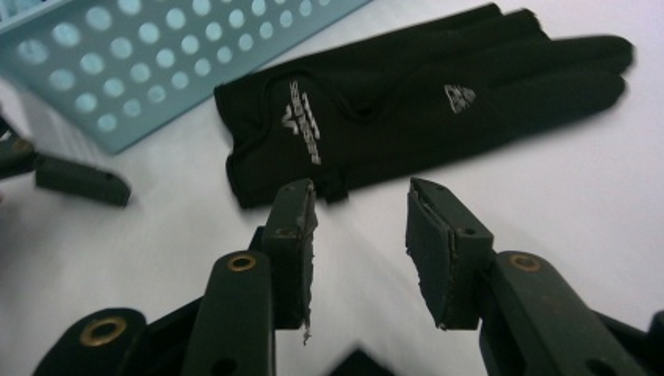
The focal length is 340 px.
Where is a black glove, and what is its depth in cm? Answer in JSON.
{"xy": [395, 104], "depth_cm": 17.7}
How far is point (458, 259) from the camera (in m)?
0.073
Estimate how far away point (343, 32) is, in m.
0.235
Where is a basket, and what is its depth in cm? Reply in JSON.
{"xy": [122, 60], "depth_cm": 17.3}
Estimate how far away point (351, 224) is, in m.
0.161
